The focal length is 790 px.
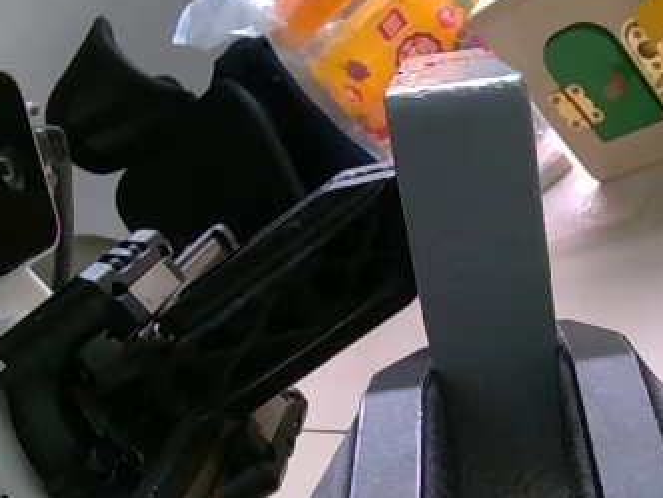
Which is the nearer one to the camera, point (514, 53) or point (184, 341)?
point (184, 341)

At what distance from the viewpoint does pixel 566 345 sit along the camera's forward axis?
8.8cm

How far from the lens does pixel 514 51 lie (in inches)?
15.96

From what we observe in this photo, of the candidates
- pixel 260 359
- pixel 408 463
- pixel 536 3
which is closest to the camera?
pixel 408 463

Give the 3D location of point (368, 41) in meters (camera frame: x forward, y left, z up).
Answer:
(0.656, -0.032, 0.167)

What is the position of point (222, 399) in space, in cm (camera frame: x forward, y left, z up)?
(15.9, 2.1, -3.0)

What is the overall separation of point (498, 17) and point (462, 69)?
0.316 meters

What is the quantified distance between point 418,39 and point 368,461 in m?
0.630

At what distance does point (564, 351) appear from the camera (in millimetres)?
88

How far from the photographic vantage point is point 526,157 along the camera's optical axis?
8.5 centimetres

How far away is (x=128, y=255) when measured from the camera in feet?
0.608

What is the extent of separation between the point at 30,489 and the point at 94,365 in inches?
1.24

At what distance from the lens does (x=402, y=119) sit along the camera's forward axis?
88mm

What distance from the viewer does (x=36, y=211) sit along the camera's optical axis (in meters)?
0.183

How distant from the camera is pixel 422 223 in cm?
8.8

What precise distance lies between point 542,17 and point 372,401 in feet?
1.098

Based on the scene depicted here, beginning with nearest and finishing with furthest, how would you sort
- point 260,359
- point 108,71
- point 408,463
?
point 408,463 → point 260,359 → point 108,71

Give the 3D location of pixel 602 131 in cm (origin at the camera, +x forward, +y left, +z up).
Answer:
(41.4, -14.6, 6.4)

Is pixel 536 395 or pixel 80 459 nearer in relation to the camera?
pixel 536 395

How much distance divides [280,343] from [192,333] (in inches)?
0.67

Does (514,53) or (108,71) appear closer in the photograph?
(514,53)

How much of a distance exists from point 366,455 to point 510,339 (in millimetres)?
22

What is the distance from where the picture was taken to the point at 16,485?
174 millimetres
